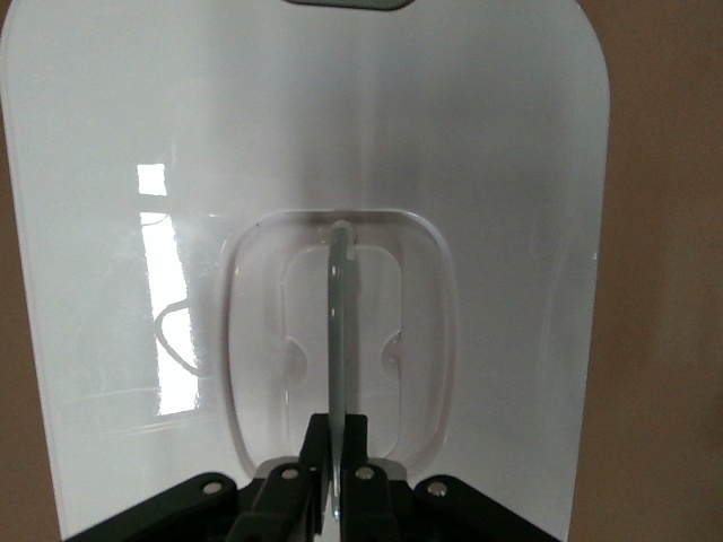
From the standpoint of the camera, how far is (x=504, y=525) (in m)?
0.10

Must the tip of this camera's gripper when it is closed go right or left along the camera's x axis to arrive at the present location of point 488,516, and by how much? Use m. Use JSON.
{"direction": "right", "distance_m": 0.039}

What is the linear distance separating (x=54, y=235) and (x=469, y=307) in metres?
0.21

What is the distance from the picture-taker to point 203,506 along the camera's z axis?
0.10m

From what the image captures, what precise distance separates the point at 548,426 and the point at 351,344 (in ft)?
0.45

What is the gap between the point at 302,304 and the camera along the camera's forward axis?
22.2cm

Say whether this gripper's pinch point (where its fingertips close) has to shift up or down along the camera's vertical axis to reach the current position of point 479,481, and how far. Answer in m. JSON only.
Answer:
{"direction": "down", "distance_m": 0.058}

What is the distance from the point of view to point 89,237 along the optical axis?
207mm

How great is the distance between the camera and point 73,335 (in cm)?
21.8

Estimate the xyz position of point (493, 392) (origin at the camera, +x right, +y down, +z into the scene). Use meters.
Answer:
(0.075, 0.068, 0.256)

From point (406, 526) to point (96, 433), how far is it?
18.8 cm

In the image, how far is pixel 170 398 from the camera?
0.23 m

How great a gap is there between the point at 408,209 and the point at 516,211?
61mm

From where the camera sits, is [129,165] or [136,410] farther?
[136,410]

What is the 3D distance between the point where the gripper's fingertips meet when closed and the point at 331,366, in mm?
56

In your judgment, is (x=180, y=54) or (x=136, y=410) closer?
(x=180, y=54)

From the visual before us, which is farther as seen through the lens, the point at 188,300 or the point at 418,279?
the point at 418,279

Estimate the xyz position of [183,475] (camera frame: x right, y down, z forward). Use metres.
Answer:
(-0.093, 0.103, 0.223)

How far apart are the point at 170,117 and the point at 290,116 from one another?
0.183ft

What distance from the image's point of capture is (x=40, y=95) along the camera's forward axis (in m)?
0.19

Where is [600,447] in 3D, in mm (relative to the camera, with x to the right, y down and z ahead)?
(227, 166, 418)

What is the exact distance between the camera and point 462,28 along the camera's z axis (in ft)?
0.71

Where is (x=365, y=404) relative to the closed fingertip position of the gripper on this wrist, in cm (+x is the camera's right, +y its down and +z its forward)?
(1.1, 0.9, 7.7)

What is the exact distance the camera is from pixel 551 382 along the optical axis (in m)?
0.27

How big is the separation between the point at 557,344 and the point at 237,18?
245mm
